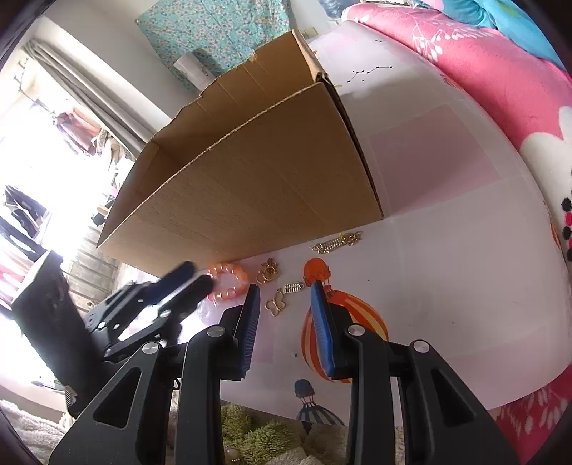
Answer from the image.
The photo places pixel (439, 166) at a depth of 13.5 cm.
The distance between the lens and pixel (211, 74) is 145.9 cm.
The distance from the camera to pixel (368, 298) is 13.1 cm.
From the lens, pixel (437, 97) is about 15.1 cm away.
